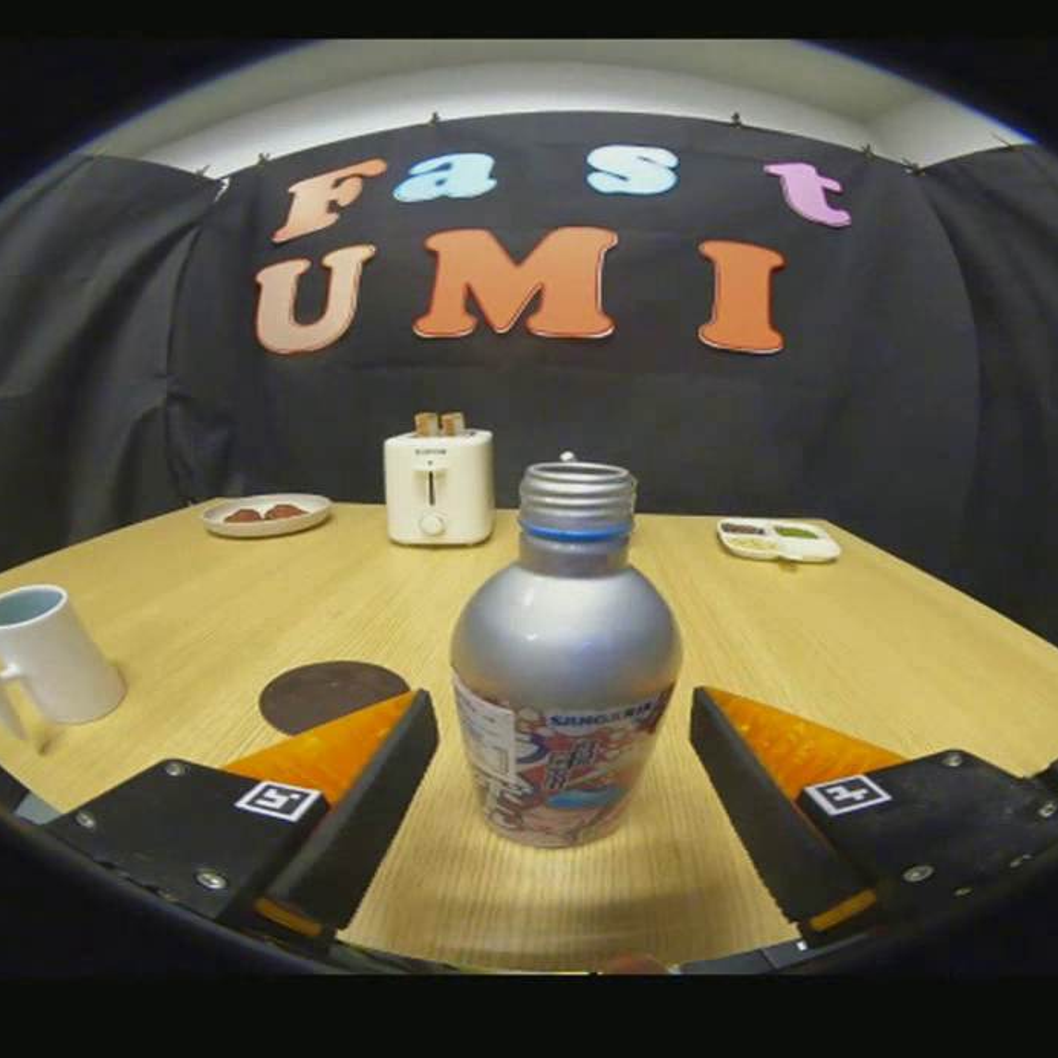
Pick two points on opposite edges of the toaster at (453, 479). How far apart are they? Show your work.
Actual span ~ 14.4 cm
Endpoints: (384, 481), (493, 479)
Span in pixels = sqrt((493 - 384)**2 + (481 - 479)**2) = 109 px
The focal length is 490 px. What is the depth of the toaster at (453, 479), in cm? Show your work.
Distance = focal length * actual span / span in pixels = 490 * 14.4 / 109 = 64.7 cm
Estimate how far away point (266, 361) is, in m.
0.901
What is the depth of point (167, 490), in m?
0.877
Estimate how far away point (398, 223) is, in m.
0.800
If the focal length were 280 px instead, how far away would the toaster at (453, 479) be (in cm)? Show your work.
Distance = focal length * actual span / span in pixels = 280 * 14.4 / 109 = 37.0 cm
